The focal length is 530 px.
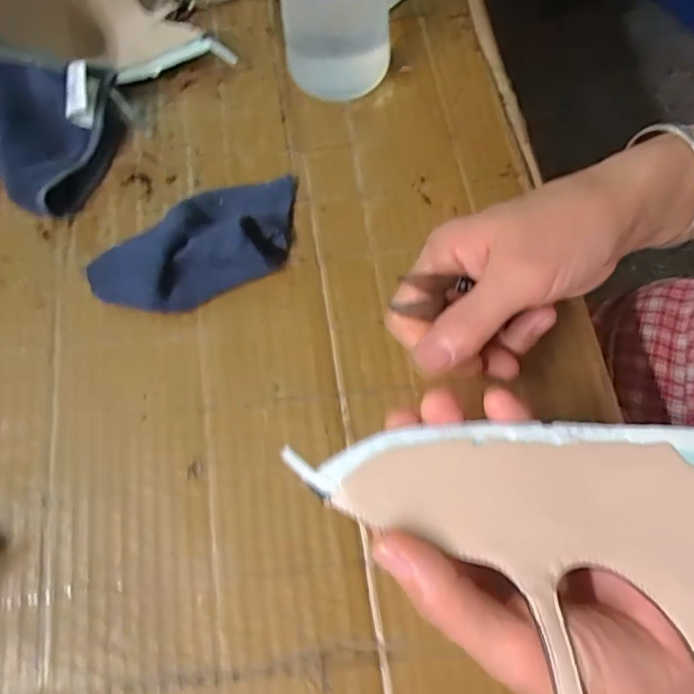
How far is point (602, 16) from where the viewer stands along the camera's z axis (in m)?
1.444

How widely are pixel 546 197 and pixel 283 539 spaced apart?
19.7 centimetres

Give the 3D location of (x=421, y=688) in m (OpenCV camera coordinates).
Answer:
(0.032, 0.147, 0.228)

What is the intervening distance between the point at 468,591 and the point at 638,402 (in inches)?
9.54

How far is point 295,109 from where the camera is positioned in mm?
344

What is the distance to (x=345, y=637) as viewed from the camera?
23.9 centimetres

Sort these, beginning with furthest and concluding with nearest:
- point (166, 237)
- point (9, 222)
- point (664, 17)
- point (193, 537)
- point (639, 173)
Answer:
point (664, 17)
point (9, 222)
point (166, 237)
point (193, 537)
point (639, 173)

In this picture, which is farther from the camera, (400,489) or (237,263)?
(237,263)

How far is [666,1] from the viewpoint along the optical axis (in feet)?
4.537

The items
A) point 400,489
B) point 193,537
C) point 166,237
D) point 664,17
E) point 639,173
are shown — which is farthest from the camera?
point 664,17

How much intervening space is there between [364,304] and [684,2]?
161.3 centimetres

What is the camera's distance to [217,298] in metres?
0.295

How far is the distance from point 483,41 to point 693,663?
14.33 inches

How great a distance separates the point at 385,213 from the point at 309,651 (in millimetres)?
232

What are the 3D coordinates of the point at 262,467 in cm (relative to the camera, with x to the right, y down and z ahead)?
(-4.2, 6.0, 26.4)

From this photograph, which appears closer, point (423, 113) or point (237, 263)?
point (237, 263)

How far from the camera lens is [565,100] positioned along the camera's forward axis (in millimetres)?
1499

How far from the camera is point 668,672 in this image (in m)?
0.172

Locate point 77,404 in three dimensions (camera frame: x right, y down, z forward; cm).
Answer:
(-13.9, 3.0, 27.6)

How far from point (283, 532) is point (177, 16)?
1.119 feet

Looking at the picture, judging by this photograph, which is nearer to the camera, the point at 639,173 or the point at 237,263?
the point at 639,173

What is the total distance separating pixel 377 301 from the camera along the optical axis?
0.981 feet

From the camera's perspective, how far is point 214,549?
25.1 centimetres
